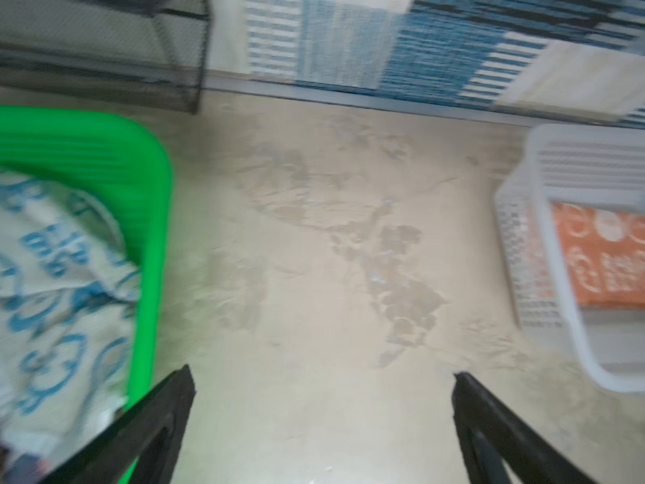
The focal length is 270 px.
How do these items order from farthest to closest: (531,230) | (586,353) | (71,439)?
1. (531,230)
2. (586,353)
3. (71,439)

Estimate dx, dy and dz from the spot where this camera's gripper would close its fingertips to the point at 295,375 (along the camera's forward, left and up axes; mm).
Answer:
(211, 30, -91)

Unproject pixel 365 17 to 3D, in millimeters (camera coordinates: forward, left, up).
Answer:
(338, -54, 269)

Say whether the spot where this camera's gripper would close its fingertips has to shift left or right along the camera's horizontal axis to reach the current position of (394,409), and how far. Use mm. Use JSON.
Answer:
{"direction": "right", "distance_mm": 82}

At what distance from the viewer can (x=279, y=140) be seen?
37.4cm

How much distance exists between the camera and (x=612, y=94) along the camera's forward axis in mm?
452

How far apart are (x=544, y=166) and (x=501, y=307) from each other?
192mm

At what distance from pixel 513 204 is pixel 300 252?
0.924 feet

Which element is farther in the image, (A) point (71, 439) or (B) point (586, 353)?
(B) point (586, 353)

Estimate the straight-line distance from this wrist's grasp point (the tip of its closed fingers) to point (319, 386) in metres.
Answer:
0.236

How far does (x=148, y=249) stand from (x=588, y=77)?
2.124 feet

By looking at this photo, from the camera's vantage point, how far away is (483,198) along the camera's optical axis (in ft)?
1.329

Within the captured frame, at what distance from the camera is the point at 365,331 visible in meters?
0.330

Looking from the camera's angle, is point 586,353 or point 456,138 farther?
point 456,138

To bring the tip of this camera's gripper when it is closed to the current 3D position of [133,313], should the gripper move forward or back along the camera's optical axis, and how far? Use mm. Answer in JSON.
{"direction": "forward", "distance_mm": 158}

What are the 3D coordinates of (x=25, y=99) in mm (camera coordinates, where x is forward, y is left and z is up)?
(331, 372, 168)

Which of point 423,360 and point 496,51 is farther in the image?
point 496,51

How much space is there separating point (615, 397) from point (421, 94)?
484 millimetres

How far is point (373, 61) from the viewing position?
1.288ft

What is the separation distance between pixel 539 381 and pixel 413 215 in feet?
0.828

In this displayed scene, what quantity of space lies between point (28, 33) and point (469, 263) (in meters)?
0.633

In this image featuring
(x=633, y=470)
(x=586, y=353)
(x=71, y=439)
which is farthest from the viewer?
(x=633, y=470)

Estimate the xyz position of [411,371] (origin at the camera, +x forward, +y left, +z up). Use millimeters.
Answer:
(327, -106, -144)

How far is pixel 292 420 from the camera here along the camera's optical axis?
29.6cm

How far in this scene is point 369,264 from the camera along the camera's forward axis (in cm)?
35.1

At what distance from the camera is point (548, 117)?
1.575 ft

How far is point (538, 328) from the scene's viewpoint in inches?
12.41
